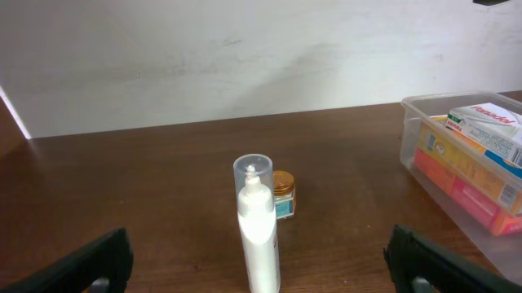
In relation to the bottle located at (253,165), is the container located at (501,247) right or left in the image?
right
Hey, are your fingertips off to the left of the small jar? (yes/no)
yes
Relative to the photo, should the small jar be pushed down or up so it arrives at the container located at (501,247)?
down
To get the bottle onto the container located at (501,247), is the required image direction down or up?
down
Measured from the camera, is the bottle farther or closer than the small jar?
closer
